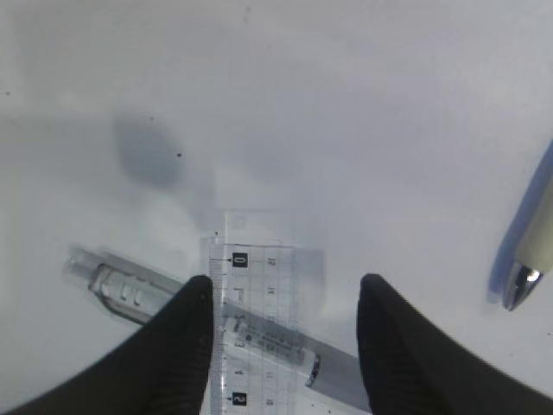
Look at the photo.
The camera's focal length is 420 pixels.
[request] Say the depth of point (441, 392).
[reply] I'd estimate 6.7 centimetres.
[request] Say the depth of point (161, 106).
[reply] I'd estimate 14.6 centimetres.
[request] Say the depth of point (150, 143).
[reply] I'd estimate 14.9 centimetres.
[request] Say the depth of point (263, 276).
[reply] I'd estimate 14.1 centimetres.
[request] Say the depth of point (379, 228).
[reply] I'd estimate 14.6 centimetres.
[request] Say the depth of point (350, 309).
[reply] I'd estimate 15.2 centimetres.
